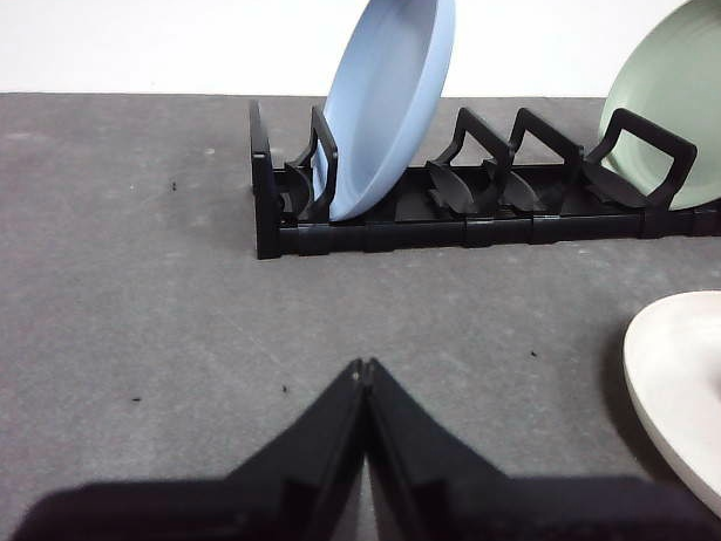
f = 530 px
How far is the spot at (89, 13) from where the picture was taken? Reply in plain English.
=> Maybe 623 mm.
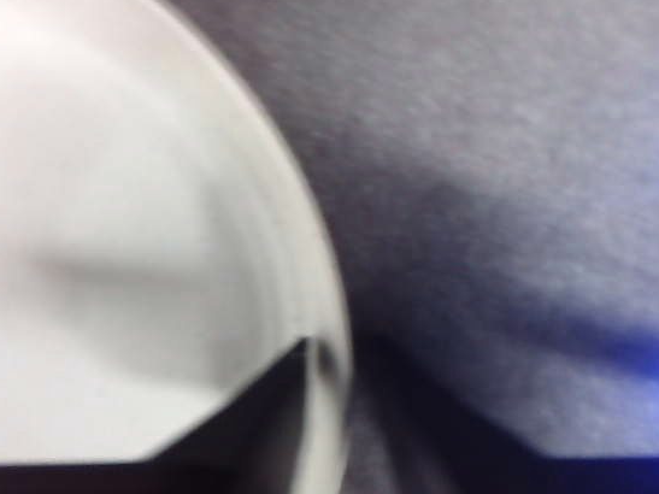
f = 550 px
How far is the spot at (245, 390) from where the picture was taken? Reply in plain English.
=> Maybe 102 mm.
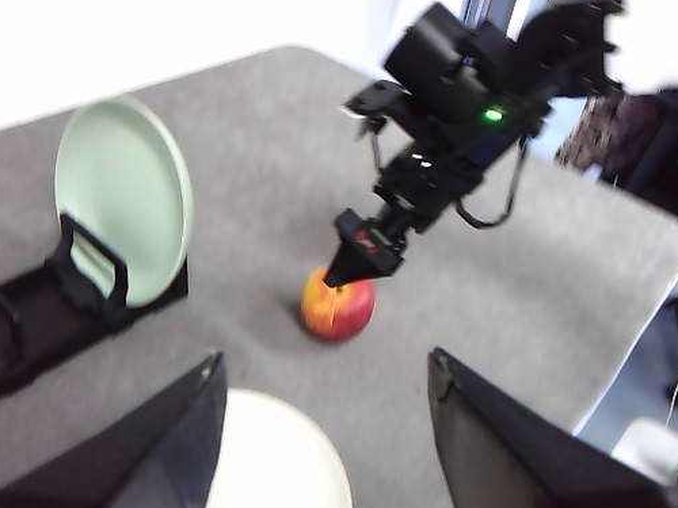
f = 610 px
How far is the spot at (270, 19) from where the picture was taken? Reply in plain English.
=> Maybe 1126 mm.
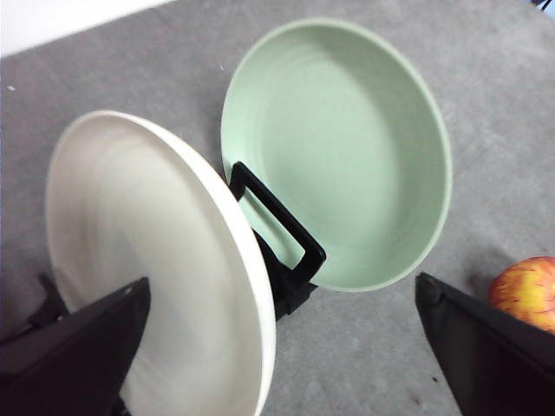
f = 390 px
How far is the spot at (28, 18) from where the picture was taken? Reply in plain English.
=> Maybe 427 mm.
